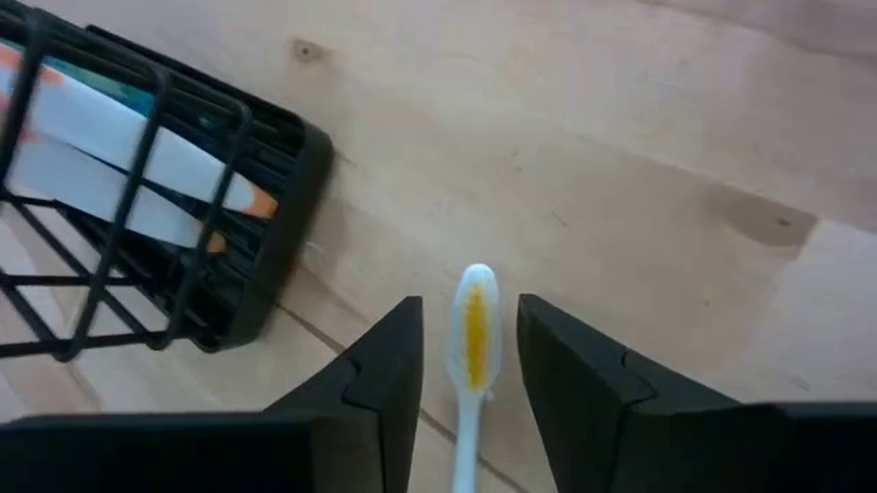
In the wrist image, what vertical offset does the yellow-bristled toothbrush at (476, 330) have from the end effector's pointing axis?
down: 0.6cm
What's the camera's distance to the yellow-bristled toothbrush?
A. 22.0cm
B. 6.0cm
C. 11.5cm
C. 11.5cm
